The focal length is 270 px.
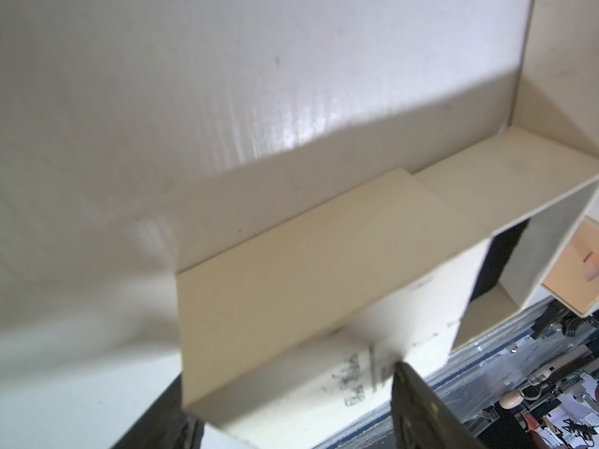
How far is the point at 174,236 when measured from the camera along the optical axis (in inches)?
2.85

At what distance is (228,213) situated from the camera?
7.5 centimetres

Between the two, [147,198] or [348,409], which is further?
[348,409]

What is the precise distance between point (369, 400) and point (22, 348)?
0.109 m

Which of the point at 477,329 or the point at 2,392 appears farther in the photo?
the point at 477,329

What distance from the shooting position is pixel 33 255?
61 mm

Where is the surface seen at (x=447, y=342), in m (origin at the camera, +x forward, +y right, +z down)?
(0.098, 0.053, 0.039)

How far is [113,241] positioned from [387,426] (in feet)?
1.124

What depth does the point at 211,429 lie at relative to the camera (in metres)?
0.151

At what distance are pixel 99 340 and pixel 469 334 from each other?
142mm

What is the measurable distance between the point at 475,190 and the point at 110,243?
10.0 cm

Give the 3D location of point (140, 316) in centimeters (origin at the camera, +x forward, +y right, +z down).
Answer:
(8.4, -4.9, 2.6)

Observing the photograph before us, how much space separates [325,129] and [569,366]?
0.828 m

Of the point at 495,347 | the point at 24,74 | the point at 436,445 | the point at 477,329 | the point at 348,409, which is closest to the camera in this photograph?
the point at 24,74

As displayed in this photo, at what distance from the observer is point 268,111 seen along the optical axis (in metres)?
0.062

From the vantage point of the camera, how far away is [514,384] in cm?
55.8

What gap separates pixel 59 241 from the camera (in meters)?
0.062

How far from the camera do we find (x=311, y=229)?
0.255ft

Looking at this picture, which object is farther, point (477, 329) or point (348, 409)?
point (477, 329)

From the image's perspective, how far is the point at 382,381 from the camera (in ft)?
0.310

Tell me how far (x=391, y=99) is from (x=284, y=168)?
0.033 meters

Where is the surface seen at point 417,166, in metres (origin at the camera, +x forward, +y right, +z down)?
(0.091, 0.039, -0.018)

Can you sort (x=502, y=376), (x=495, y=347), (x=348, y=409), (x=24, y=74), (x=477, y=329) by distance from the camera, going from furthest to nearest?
(x=502, y=376) → (x=495, y=347) → (x=477, y=329) → (x=348, y=409) → (x=24, y=74)
